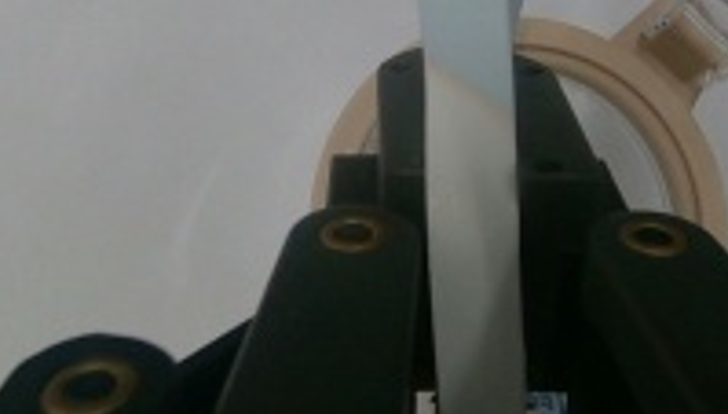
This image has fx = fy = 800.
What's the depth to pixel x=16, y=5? Roughly 24.1 centimetres
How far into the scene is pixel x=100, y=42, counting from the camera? Roughly 24.1 centimetres
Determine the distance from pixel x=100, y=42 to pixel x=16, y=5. Roughly 2.8 centimetres
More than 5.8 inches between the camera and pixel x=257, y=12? Yep
